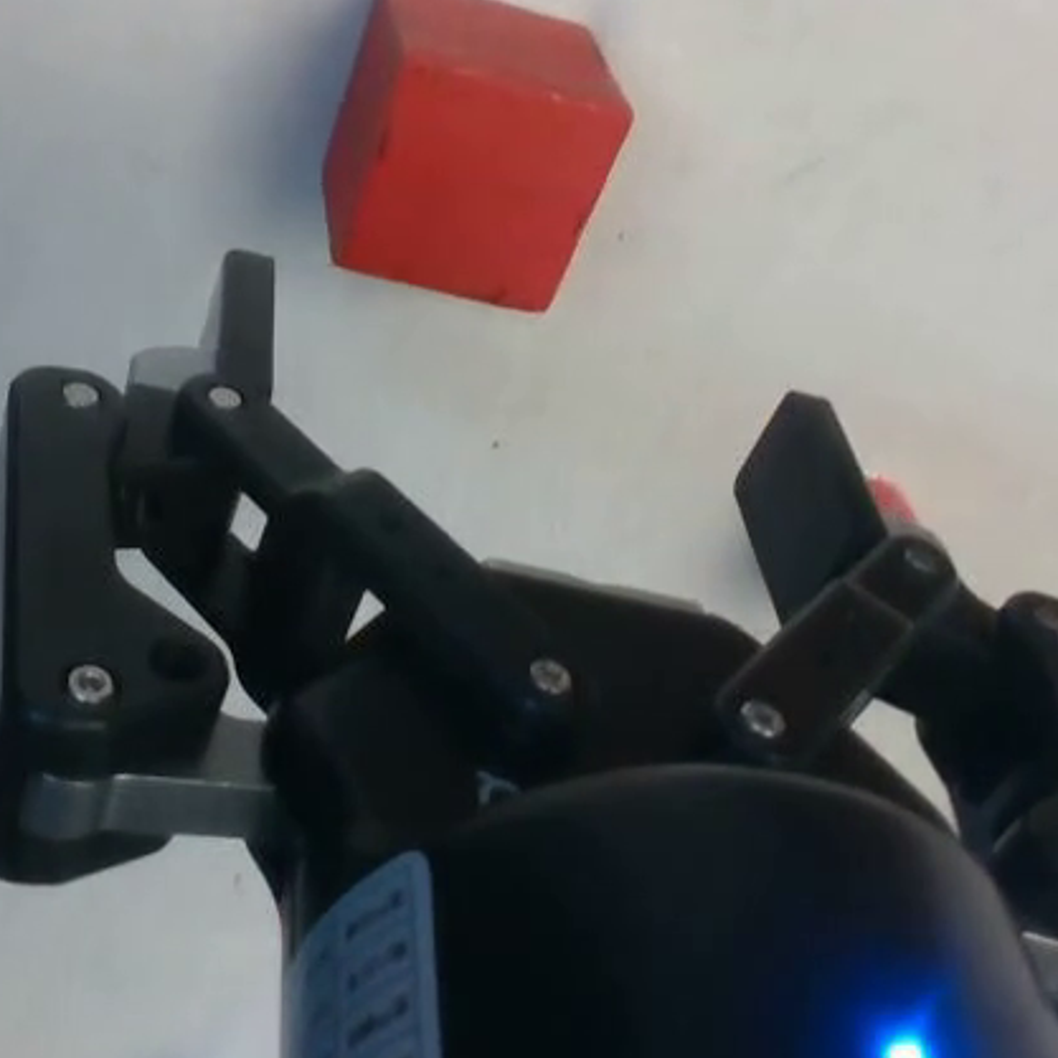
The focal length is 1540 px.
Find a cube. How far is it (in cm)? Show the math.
Pixel: (473, 140)
Edges: (434, 289), (516, 9)
Size in the image = sqrt((516 - 434)^2 + (289 - 9)^2) = 292 px
True size ≈ 6.5 cm
Depth = focal length * true size / size in the image = 1540 * 6.5 / 292 = 34.3 cm
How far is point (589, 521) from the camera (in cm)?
44.7
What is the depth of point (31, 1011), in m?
0.572
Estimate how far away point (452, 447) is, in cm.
42.8
